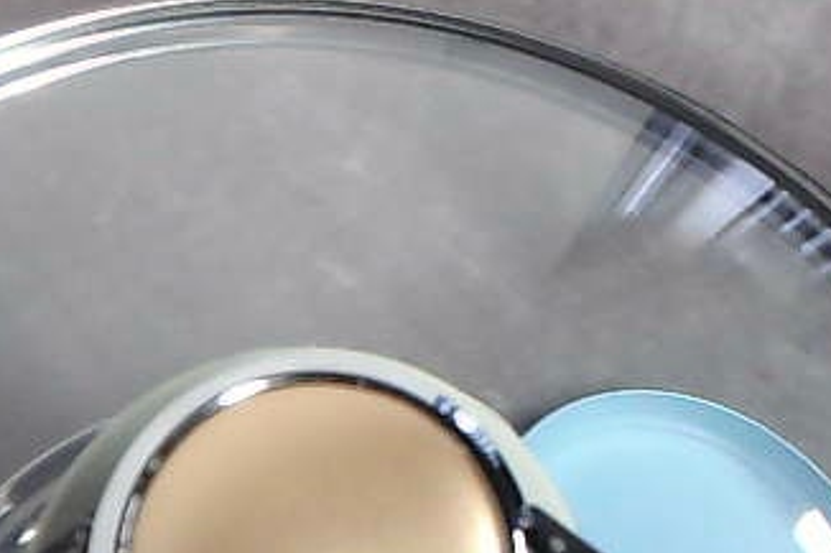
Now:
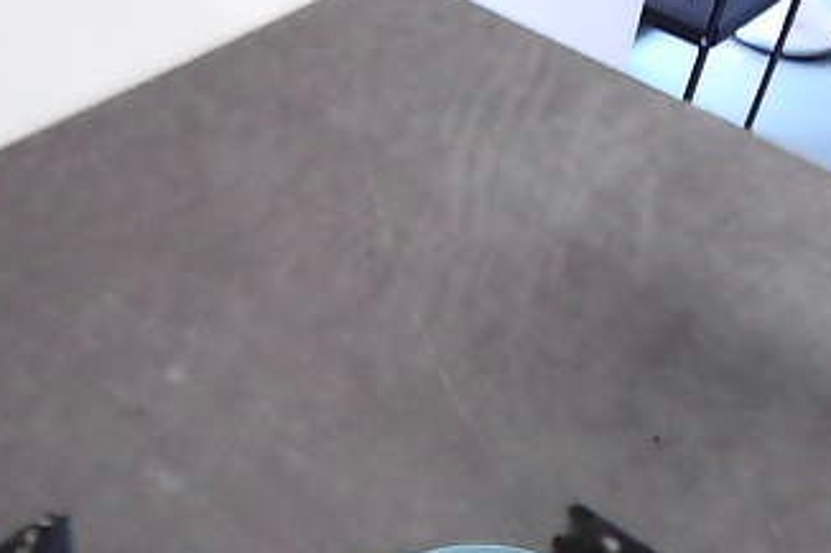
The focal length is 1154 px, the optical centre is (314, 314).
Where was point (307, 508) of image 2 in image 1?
[486, 325]
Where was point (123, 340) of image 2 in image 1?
[301, 114]
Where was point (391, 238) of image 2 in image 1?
[594, 35]
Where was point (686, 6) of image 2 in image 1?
out of view
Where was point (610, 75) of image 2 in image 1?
out of view
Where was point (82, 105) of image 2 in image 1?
out of view
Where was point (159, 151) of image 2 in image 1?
out of view
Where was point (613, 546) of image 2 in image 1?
on the gripper
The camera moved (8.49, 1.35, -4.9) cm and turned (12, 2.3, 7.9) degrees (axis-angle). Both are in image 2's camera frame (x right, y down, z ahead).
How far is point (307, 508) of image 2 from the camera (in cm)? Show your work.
In image 1: (486, 325)
Lens distortion: small
With the camera's turn undone = (486, 325) rotated by (-12, -2.3, -7.9) degrees = (459, 548)
Parallax in x = 459 - 307 = 152 px
Pixels from centre = 459 - 314 = 145 px
Depth = (focal length · move right - pixels from centre · move ahead) / parallax = (1154 · 8.49 - 145 · (-4.9)) / 152 = (9797.46 - (-710.5)) / 152 = 10507.96 / 152 = 69.1 cm
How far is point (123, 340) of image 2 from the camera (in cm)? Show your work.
In image 1: (301, 114)
Lens distortion: small
With the camera's turn undone = (301, 114) rotated by (-12, -2.3, -7.9) degrees = (245, 364)
Parallax in x = 245 - 123 = 122 px
Pixels from centre = 245 - 314 = -69 px
Depth = (focal length · move right - pixels from centre · move ahead) / parallax = (1154 · 8.49 - (-69) · (-4.9)) / 122 = (9797.46 - 338.1) / 122 = 9459.36 / 122 = 77.5 cm
